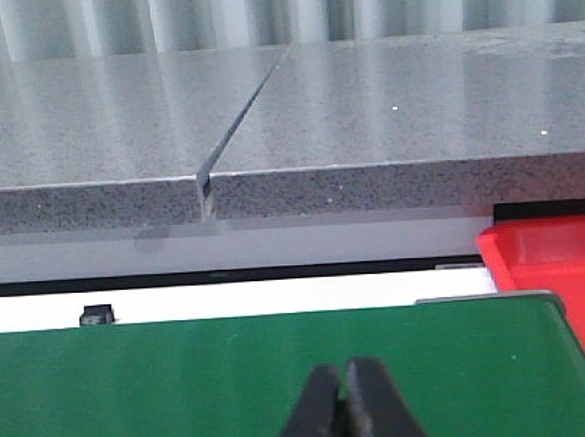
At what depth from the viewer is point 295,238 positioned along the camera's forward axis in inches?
22.24

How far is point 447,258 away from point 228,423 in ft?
0.994

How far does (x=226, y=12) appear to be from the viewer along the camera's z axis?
1.129 metres

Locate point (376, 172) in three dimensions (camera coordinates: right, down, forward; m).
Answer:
(0.062, -0.034, 0.525)

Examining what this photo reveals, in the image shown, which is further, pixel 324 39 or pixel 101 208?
pixel 324 39

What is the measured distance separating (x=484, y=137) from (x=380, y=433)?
0.502 metres

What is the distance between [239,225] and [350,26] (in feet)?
2.221

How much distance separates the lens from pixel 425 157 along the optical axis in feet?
1.732

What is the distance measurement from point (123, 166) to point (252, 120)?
0.153 metres

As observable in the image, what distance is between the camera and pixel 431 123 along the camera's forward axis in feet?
2.012

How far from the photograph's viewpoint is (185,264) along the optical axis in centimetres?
58.5

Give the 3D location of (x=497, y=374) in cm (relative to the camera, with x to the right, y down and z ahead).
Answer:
(9.4, 7.1, 32.0)

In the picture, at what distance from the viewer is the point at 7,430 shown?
324 mm

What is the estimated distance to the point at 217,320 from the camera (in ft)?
1.280

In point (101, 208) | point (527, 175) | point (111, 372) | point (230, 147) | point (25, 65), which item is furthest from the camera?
point (25, 65)

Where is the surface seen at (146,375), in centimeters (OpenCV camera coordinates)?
(-7.0, 7.6, 35.0)

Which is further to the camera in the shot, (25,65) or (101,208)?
(25,65)

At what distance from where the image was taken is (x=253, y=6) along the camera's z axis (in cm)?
112.9

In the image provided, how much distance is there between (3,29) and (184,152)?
709mm

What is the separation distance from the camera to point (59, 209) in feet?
1.827

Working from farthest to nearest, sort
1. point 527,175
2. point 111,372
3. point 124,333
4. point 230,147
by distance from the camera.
point 230,147 → point 527,175 → point 124,333 → point 111,372

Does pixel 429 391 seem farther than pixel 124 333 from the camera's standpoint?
No

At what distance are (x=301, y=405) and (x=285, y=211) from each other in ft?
1.471
